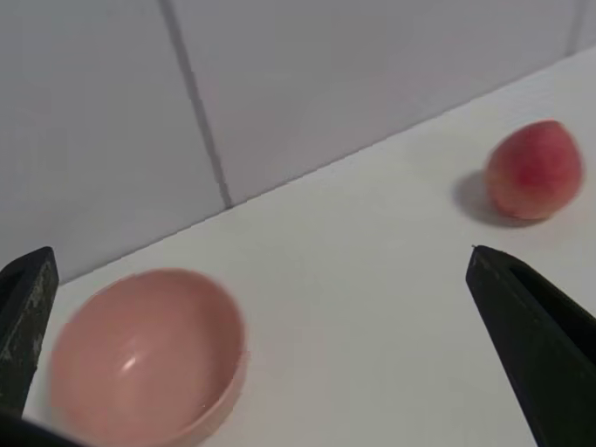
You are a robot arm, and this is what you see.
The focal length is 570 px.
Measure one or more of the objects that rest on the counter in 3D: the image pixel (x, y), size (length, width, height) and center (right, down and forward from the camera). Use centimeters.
- red peach: [536, 171]; [6.4, 4.3, 7.4]; [18.8, -3.0, 49.3] cm

